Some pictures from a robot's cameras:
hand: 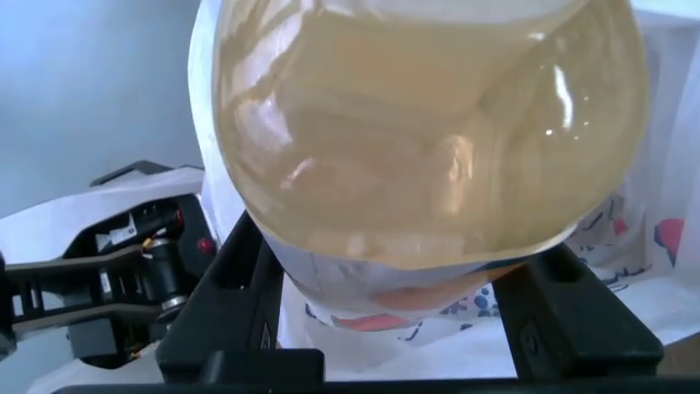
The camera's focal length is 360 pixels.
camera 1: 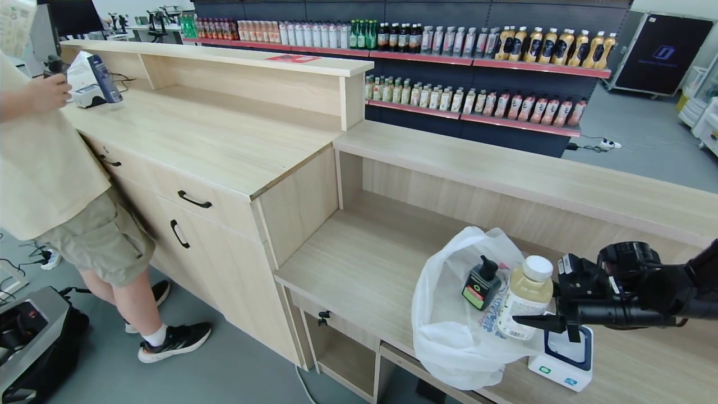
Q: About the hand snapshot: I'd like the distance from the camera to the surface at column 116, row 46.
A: About 43.7 in.
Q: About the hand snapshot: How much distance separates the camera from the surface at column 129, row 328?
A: About 32.1 in.
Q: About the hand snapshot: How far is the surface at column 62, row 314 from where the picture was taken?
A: About 24.0 in.
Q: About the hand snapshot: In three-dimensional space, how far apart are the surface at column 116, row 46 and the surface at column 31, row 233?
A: About 25.8 in.
